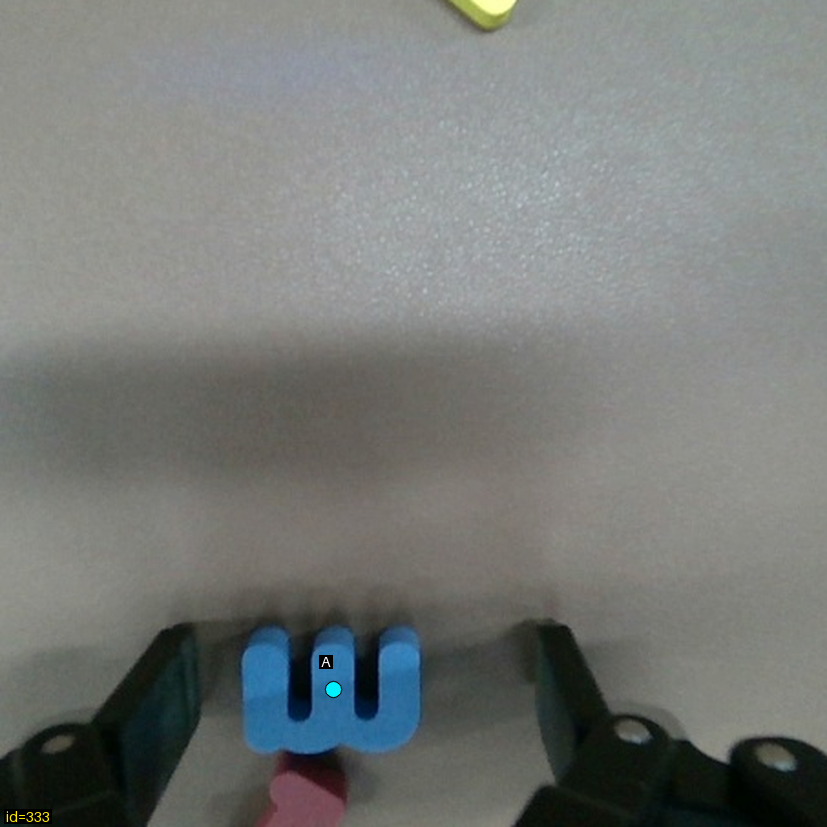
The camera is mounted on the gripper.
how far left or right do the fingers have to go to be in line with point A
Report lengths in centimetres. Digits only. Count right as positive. -0.5
